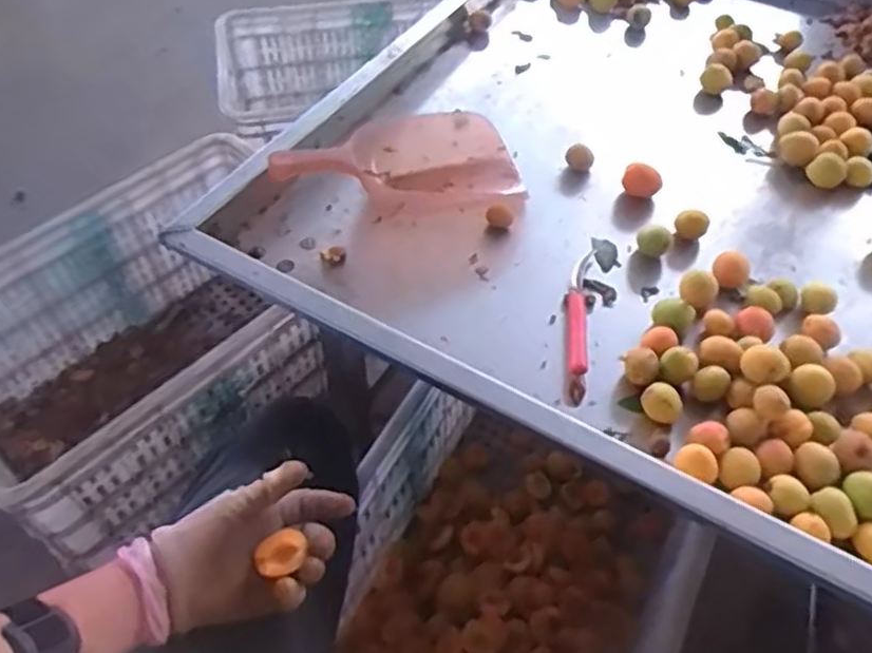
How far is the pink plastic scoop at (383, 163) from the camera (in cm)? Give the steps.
Opposite edges: (272, 180), (509, 153)
Physical size parallel to the image plane ≈ 29.4 cm
Size in pixels = √((509 − 272)² + (180 − 153)²) = 239 px
Focal length ≈ 720 px
Depth = focal length × physical size ÷ size in pixels = 720 × 29.4 ÷ 239 = 88.6 cm
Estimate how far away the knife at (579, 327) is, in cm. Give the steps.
Opposite edges: (581, 257), (573, 405)
Physical size parallel to the image plane ≈ 15.3 cm
Size in pixels = √((581 − 573)² + (405 − 257)²) = 148 px
Depth = focal length × physical size ÷ size in pixels = 720 × 15.3 ÷ 148 = 74.4 cm
